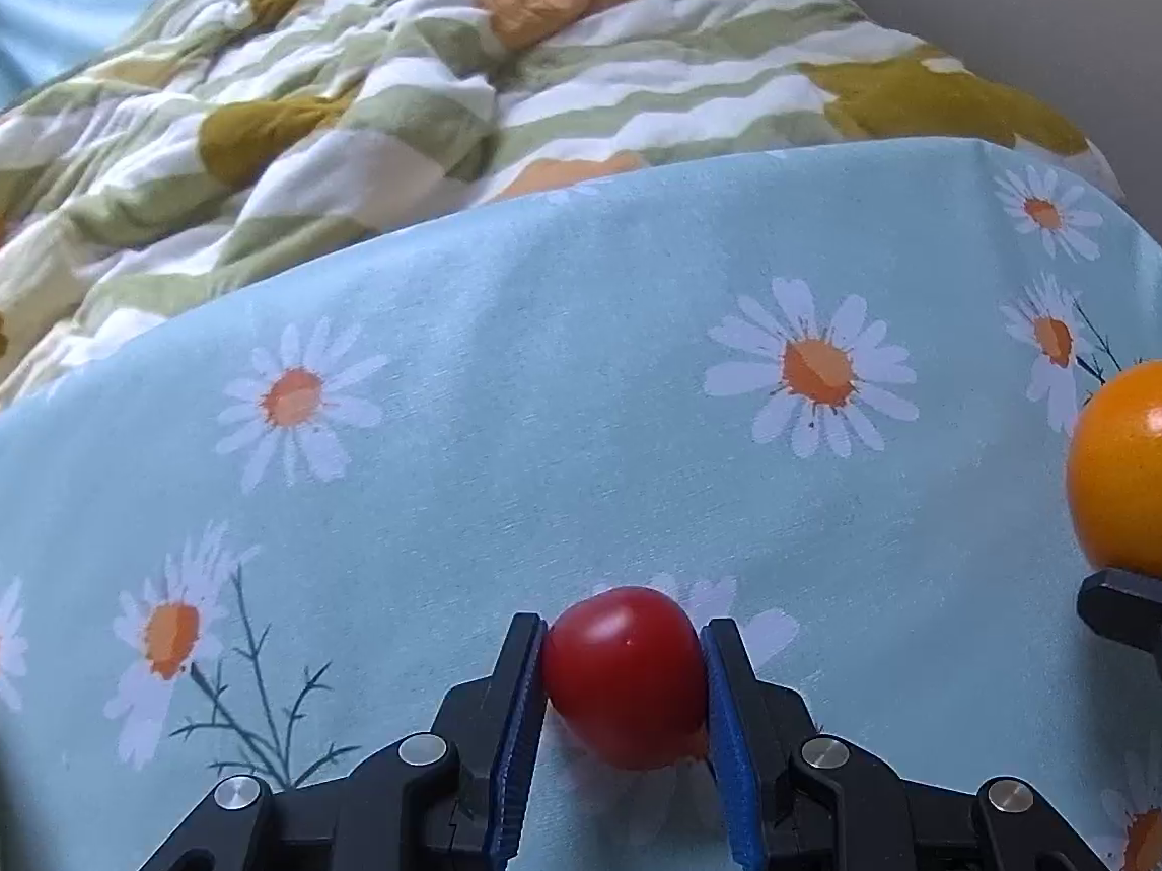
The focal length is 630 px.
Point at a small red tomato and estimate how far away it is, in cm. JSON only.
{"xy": [621, 658], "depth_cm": 10.1}
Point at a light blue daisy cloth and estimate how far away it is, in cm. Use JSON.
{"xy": [790, 392], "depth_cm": 16.3}
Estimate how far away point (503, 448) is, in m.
0.154
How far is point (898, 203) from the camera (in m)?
0.198
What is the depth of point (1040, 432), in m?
0.162
